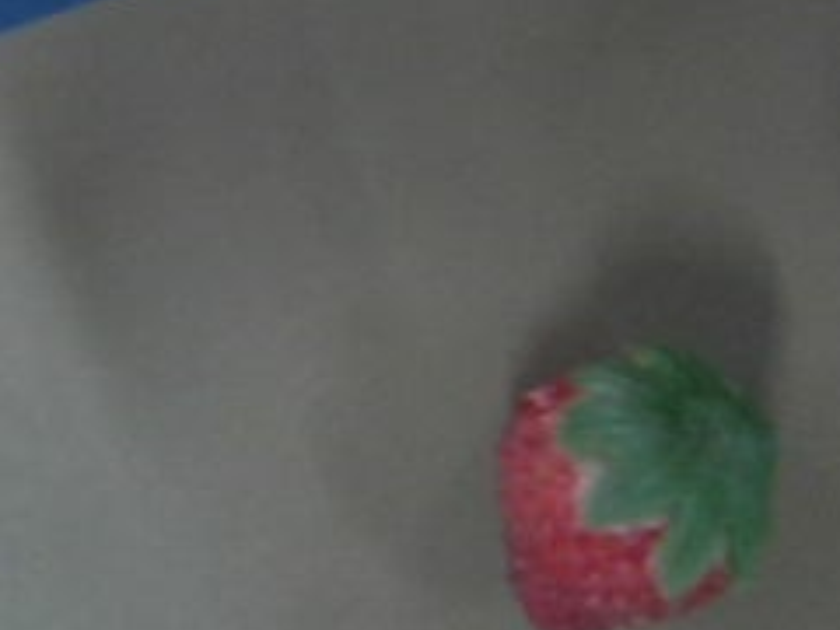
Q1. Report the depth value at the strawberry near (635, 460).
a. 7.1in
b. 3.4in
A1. a. 7.1in

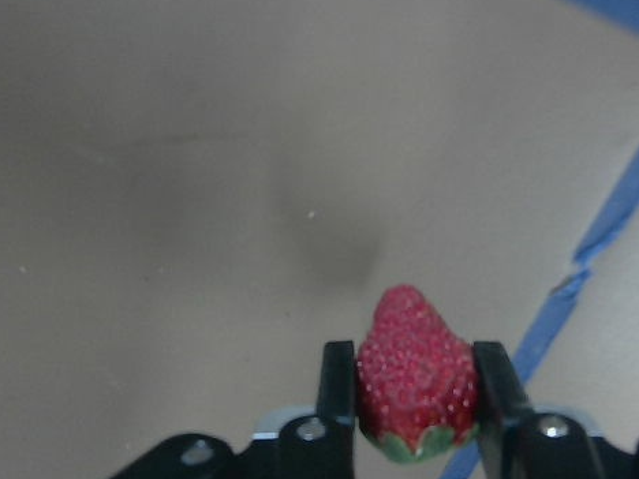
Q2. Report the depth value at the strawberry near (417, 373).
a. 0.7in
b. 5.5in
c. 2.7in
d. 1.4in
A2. b. 5.5in

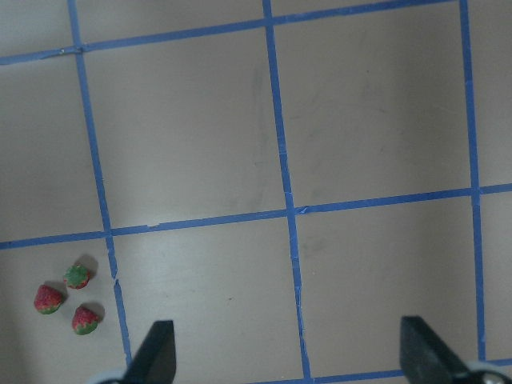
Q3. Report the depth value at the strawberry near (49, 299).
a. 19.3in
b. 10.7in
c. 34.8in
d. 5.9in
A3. a. 19.3in

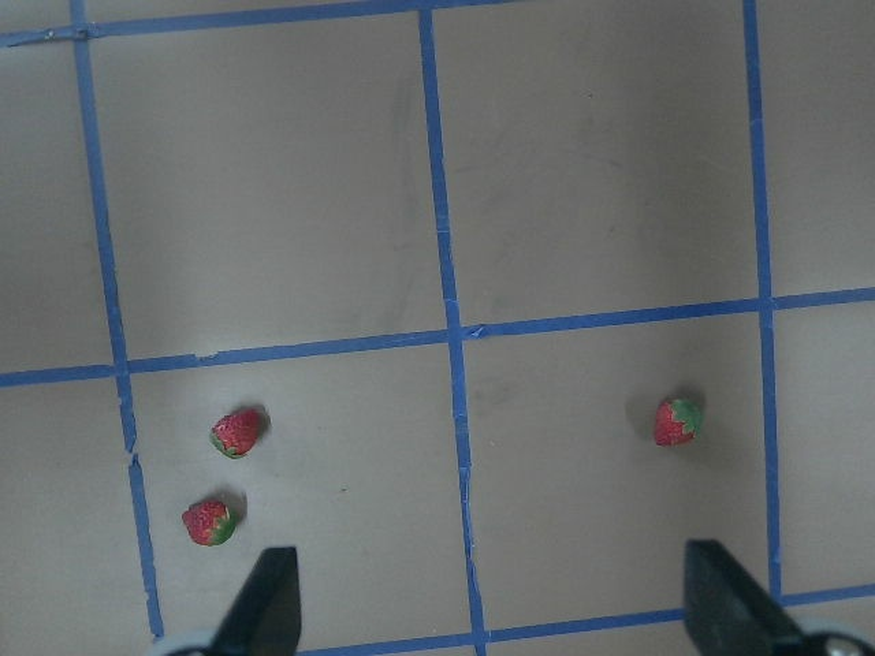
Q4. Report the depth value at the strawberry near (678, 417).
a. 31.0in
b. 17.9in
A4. b. 17.9in

